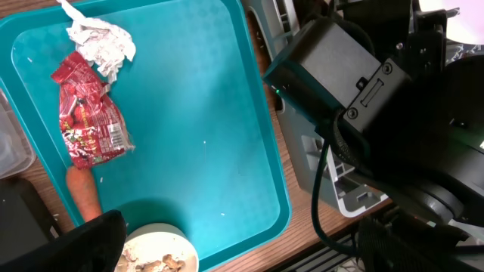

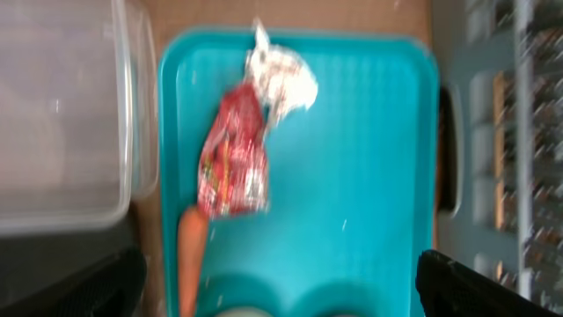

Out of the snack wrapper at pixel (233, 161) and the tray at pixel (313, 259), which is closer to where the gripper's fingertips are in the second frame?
the snack wrapper

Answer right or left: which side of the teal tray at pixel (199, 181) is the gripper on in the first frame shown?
right

